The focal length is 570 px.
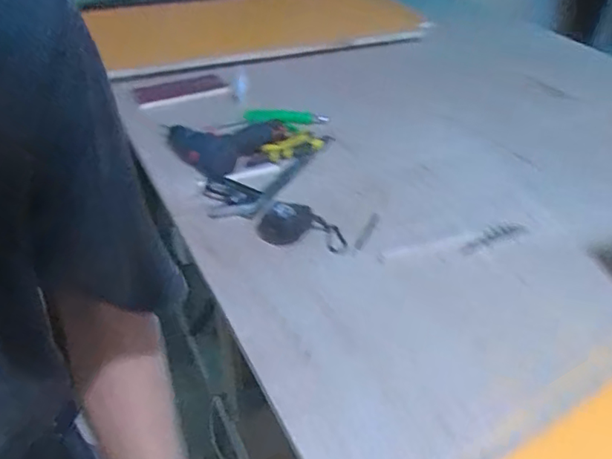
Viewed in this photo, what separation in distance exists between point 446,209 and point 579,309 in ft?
0.888

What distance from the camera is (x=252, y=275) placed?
31.22 inches

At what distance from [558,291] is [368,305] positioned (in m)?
0.270

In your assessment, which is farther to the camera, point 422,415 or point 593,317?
point 593,317

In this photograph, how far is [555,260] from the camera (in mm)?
834

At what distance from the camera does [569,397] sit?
63.3cm

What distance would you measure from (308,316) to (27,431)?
0.424m

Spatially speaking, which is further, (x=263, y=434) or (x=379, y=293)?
(x=263, y=434)

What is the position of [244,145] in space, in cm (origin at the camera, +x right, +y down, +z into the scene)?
(-11.4, -15.6, 105.2)

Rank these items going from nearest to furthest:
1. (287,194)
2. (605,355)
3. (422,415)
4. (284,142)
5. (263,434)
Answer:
(422,415) < (605,355) < (287,194) < (284,142) < (263,434)

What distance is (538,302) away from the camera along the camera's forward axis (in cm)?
76.5

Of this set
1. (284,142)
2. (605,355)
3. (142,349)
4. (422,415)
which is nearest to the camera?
(142,349)

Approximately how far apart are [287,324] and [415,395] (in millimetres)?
180

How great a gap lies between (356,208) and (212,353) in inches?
18.97

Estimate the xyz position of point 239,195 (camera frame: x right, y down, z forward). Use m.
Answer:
(-0.109, -0.056, 0.930)

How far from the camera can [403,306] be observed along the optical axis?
0.757 metres

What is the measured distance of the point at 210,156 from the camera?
1.036 metres

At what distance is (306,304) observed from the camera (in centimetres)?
75.2

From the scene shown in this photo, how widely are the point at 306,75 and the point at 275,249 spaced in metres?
0.714

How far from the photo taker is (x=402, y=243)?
848 mm

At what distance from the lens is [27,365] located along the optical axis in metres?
0.302

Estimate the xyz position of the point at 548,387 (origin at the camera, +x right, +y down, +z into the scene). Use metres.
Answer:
(0.278, 0.181, 0.647)

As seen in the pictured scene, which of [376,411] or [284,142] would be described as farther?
[284,142]
